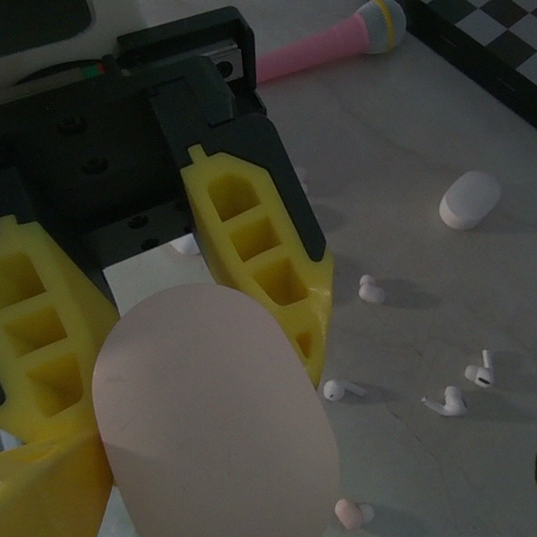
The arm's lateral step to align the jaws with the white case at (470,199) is 133 mm right.
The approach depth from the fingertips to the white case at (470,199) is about 327 mm.
